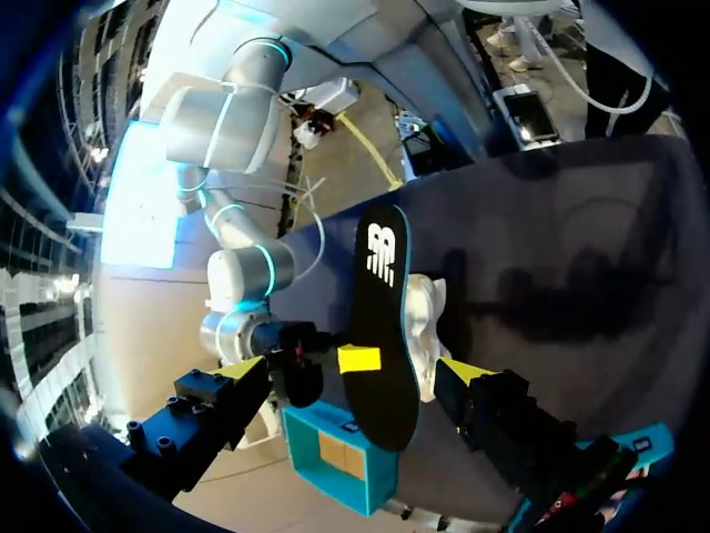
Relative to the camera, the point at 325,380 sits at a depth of 74.0 cm.
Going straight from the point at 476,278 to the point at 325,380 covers 58.2 cm.
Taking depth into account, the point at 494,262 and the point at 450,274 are 10.2 cm apart.
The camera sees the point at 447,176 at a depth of 49.6 cm.
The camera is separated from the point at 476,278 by 44.3 cm.
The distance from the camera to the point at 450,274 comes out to 48.4 cm.
